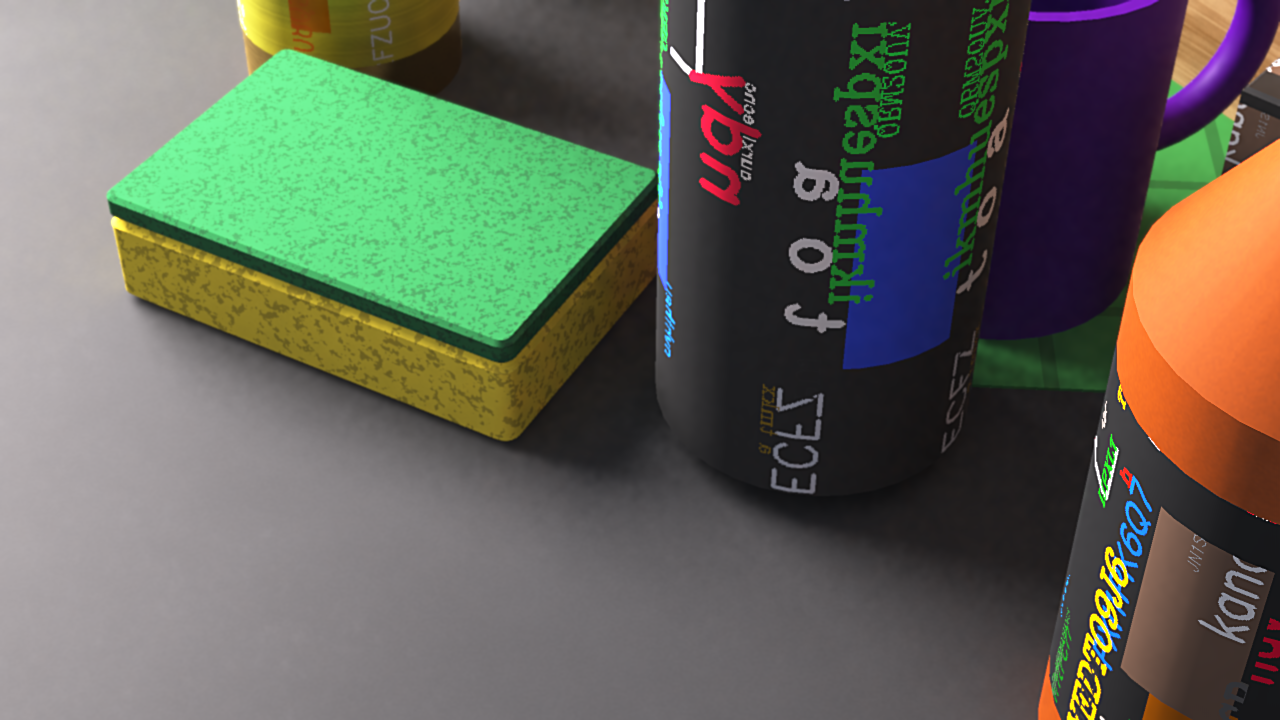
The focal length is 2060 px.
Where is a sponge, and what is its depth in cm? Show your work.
Position in the image: (391, 239)
Endpoints: (166, 143), (615, 321)
Apparent size = √((615 − 166)² + (321 − 143)²) = 483 px
Real size ≈ 10.4 cm
Depth = focal length × real size / apparent size = 2060 × 10.4 / 483 = 44.4 cm
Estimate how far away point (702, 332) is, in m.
0.381
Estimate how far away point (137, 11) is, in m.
0.533
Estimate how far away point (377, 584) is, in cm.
38.6
